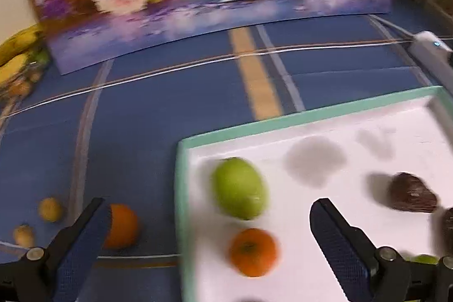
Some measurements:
- Pulling the white tray located at (342, 154) toward the side edge of the photo it's farthest from: right or left?
- Left.
- After turning this image 90 degrees to the left, is the white tray located at (342, 154) in the top or bottom half?
- Top.
